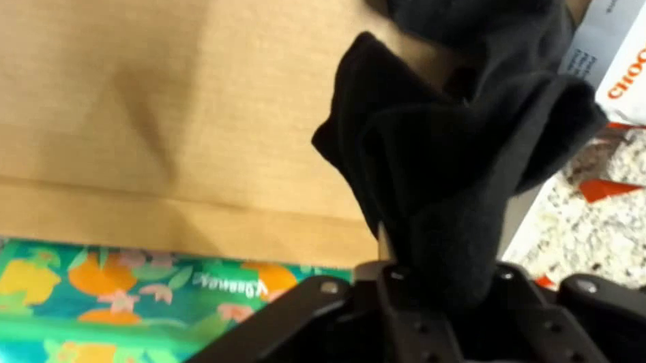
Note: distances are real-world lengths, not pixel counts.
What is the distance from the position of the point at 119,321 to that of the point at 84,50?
129 mm

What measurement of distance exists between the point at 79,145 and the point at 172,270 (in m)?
0.081

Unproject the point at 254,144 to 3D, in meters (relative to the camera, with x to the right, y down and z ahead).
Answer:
(-0.039, -0.020, 0.283)

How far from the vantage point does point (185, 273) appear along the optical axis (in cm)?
26.9

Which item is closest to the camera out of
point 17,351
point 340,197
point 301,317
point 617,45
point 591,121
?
point 301,317

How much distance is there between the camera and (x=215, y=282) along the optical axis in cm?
27.0

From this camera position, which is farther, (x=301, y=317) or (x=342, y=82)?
(x=342, y=82)

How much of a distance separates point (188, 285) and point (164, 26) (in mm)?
130

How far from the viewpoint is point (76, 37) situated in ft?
0.792

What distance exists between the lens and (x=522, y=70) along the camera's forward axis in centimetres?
24.7

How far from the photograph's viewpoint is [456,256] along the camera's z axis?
4.70 inches

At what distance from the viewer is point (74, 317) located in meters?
0.227

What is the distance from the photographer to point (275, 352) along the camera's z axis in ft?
0.316

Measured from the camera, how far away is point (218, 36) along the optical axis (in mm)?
251

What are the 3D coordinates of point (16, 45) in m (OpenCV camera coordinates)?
(-0.142, -0.063, 0.239)

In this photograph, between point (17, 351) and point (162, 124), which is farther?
point (162, 124)

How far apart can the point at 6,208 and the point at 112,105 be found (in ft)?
0.239

